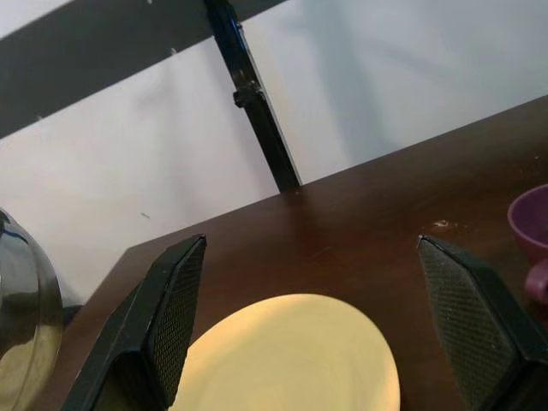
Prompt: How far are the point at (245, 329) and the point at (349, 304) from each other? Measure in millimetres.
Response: Approx. 104 mm.

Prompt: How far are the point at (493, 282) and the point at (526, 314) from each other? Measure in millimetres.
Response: Approx. 9 mm.

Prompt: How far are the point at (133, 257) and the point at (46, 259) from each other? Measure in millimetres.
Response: Approx. 511 mm.

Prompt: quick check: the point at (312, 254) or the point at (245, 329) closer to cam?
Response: The point at (245, 329).

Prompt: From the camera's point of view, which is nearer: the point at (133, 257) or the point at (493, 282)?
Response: The point at (493, 282).

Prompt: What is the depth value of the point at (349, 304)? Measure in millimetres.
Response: Approx. 325 mm.

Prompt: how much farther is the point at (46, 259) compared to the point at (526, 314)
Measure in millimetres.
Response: Approx. 99 mm.

